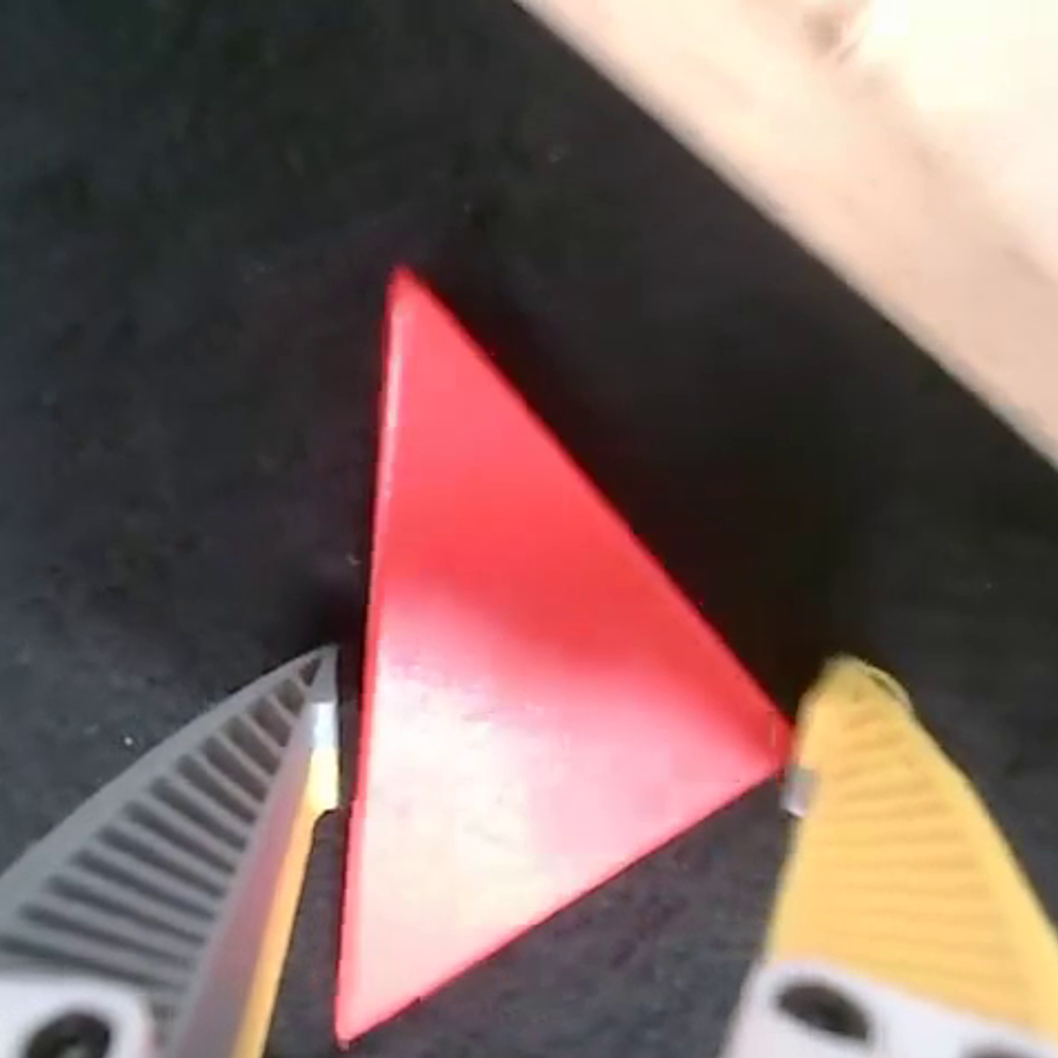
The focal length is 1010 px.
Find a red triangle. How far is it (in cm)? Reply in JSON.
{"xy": [561, 716], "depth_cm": 11.2}
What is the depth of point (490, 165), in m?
0.09
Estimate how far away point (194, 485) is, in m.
0.10
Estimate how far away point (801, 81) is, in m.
0.09
